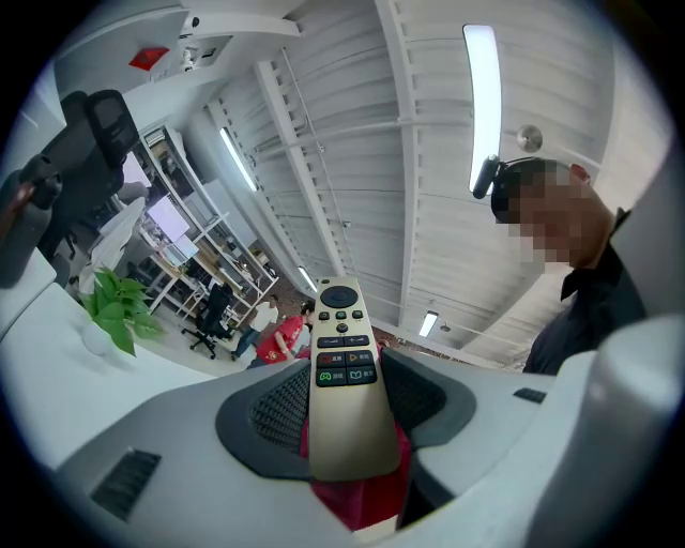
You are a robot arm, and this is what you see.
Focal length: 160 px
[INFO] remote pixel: (344, 386)
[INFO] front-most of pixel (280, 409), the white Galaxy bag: No white Galaxy bag visible
